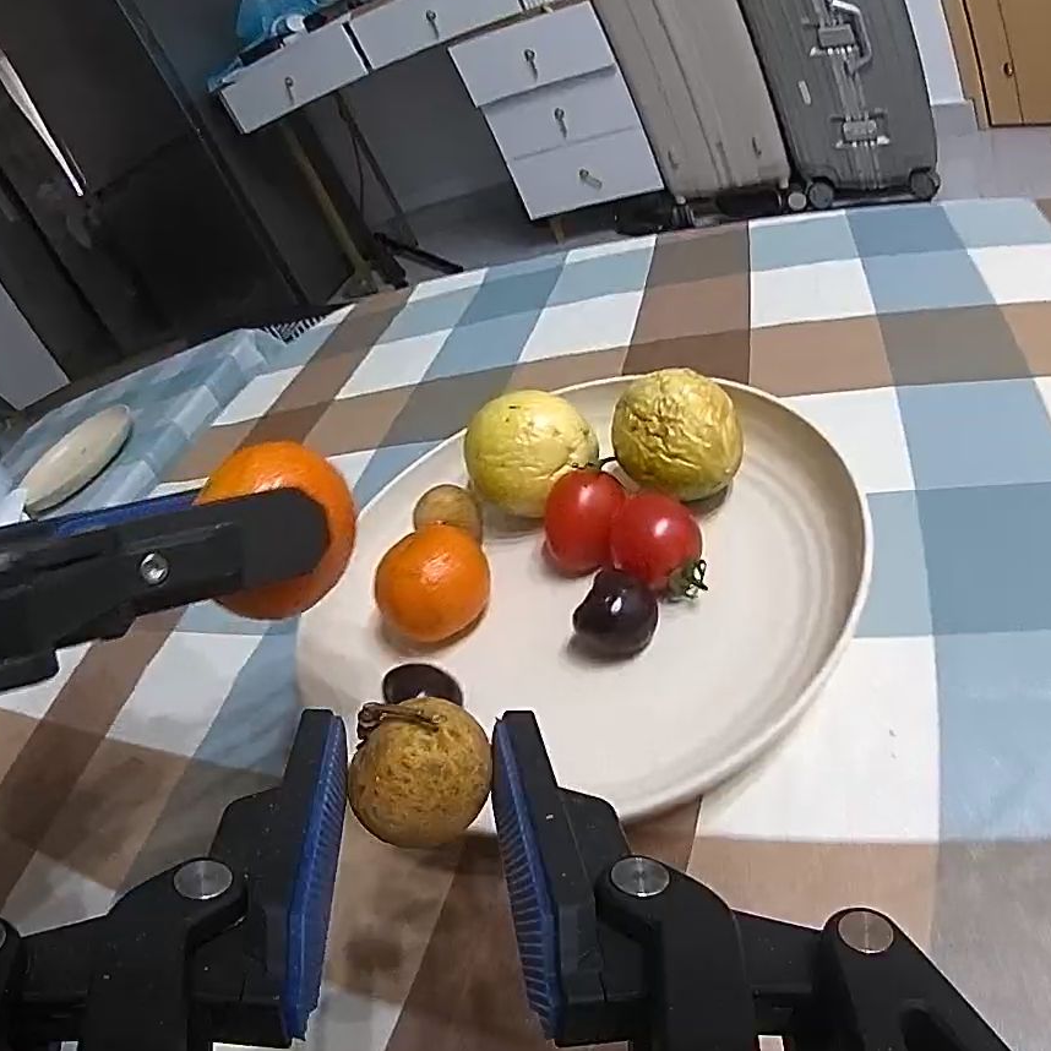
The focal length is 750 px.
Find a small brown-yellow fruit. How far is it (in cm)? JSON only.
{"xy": [417, 787], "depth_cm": 10.8}
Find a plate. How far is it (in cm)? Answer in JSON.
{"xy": [97, 439], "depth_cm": 92.3}
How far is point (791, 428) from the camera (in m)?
0.236
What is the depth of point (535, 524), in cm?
29.2
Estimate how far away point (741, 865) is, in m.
0.166
